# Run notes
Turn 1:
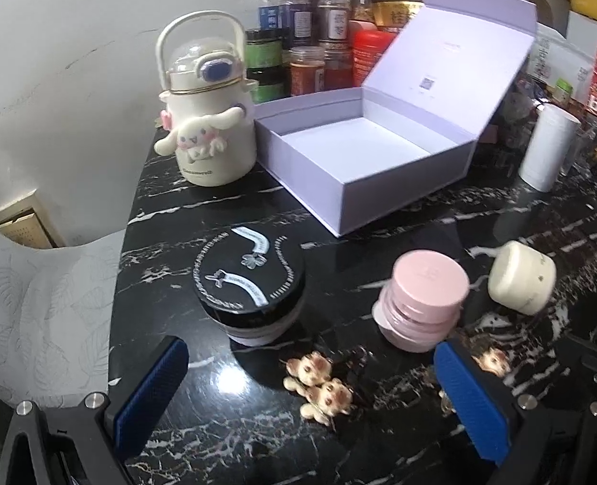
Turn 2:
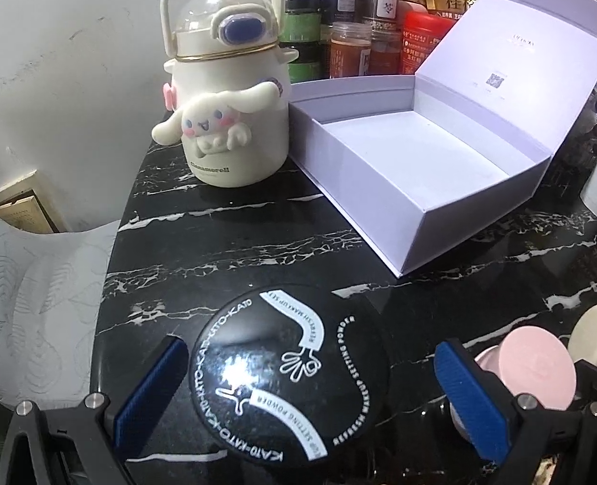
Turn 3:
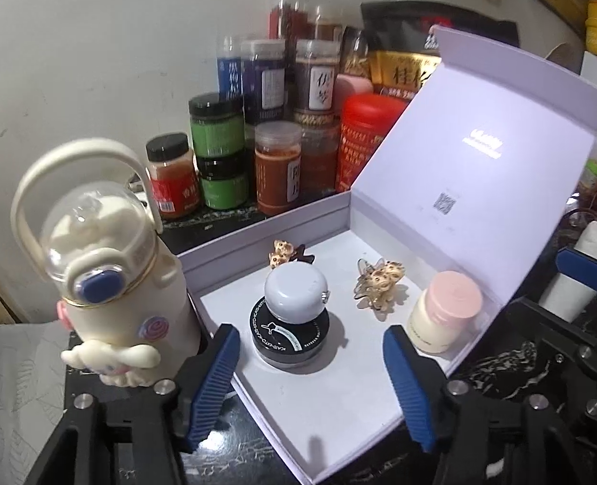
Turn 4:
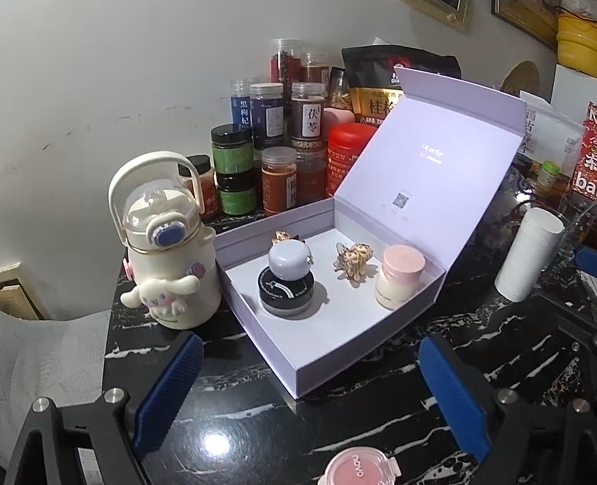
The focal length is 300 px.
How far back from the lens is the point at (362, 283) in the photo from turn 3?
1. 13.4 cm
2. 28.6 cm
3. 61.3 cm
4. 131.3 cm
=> 2
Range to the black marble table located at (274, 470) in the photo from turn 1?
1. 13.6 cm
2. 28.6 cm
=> 1
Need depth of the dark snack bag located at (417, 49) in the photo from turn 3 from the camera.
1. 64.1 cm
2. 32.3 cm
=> 2
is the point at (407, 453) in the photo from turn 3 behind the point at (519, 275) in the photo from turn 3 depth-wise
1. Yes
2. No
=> 2
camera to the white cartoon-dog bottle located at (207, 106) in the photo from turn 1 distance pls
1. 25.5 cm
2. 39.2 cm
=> 1
